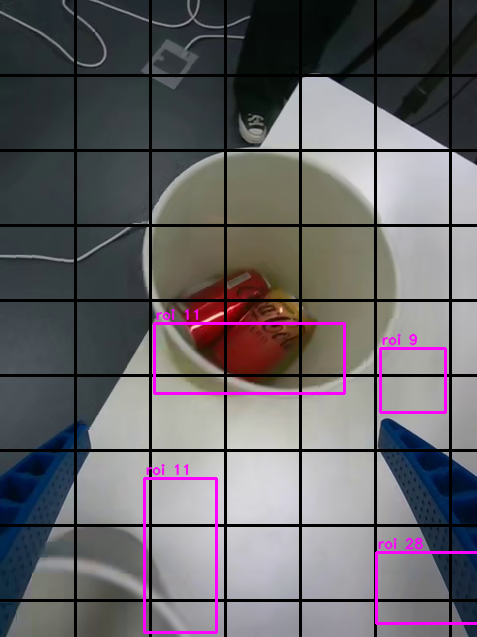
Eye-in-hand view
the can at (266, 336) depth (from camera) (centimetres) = 41.5
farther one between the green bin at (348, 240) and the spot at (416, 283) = spot at (416, 283)
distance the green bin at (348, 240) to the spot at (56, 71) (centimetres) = 169.0
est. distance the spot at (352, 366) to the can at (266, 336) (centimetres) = 12.4
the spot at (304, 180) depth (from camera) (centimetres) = 35.0
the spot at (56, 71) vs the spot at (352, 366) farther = spot at (56, 71)
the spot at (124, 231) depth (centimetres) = 136.9
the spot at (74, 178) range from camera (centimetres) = 140.2
